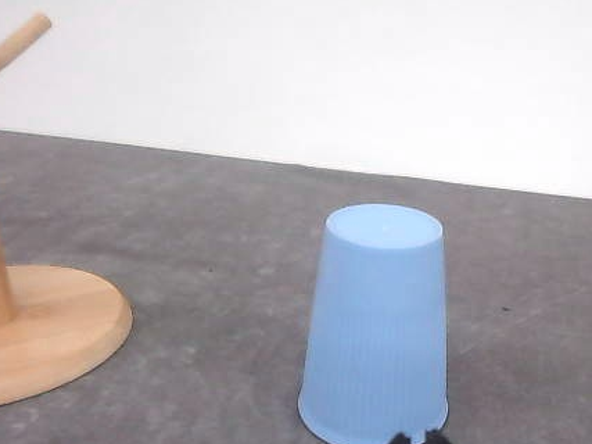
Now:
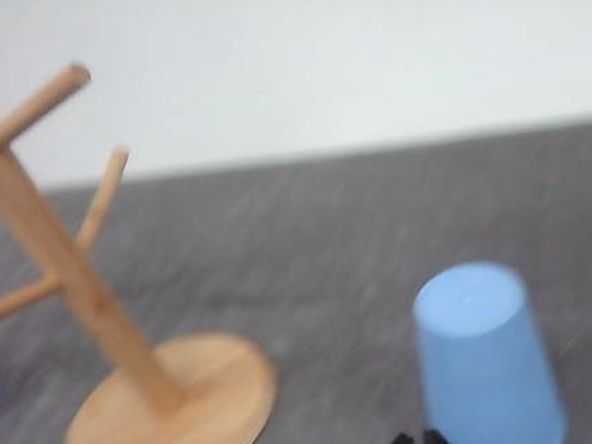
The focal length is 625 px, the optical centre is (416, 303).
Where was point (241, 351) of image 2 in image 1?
[102, 288]
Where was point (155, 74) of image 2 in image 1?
[98, 35]
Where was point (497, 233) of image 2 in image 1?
hidden
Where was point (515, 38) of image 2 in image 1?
[463, 96]
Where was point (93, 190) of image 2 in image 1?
out of view
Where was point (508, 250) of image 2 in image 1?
hidden
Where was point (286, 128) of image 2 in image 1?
[219, 125]
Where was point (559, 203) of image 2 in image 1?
[476, 241]
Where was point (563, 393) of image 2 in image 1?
[450, 387]
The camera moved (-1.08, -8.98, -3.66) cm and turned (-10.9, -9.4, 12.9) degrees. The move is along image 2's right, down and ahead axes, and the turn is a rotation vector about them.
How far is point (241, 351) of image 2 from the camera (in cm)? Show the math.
In image 1: (102, 288)
Lens distortion: small
Corrected for the turn = (102, 288) rotated by (10.9, 9.4, -12.9) degrees = (209, 229)
Shift in y = 229 - 351 = -122 px
Pixels from centre = 229 - 303 = -74 px
Depth = (focal length * move down - pixels from centre * move ahead) / shift = (625 * (-8.98) - (-74) * (-3.66)) / (-122) = (-5612.5 - 270.84) / (-122) = -5883.34 / (-122) = 48.2 cm
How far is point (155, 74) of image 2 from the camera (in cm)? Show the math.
In image 1: (98, 35)
Lens distortion: small
Corrected for the turn = (98, 35) rotated by (10.9, 9.4, -12.9) degrees = (131, -20)
Shift in y = -20 - 74 = -94 px
Pixels from centre = -20 - 303 = -323 px
Depth = (focal length * move down - pixels from centre * move ahead) / shift = (625 * (-8.98) - (-323) * (-3.66)) / (-94) = (-5612.5 - 1182.18) / (-94) = -6794.68 / (-94) = 72.3 cm
